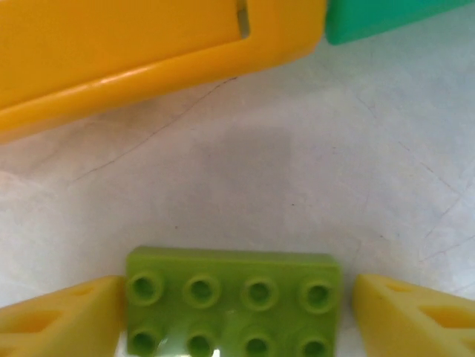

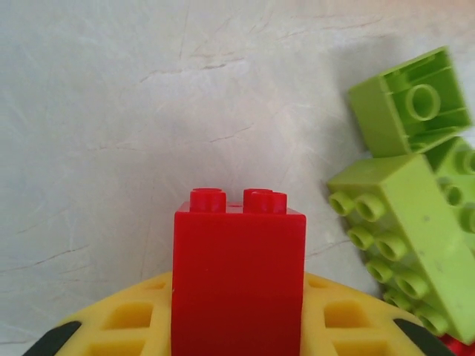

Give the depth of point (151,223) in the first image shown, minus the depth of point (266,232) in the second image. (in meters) 0.029 metres.
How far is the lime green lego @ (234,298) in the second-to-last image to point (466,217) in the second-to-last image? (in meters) ~0.076 metres.
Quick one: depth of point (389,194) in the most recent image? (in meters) ~0.090 metres.
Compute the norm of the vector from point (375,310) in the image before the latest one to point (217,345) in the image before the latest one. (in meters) ~0.046 metres.
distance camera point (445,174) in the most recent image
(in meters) ~0.109 metres.
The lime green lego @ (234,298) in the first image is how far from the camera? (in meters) ~0.084 metres.
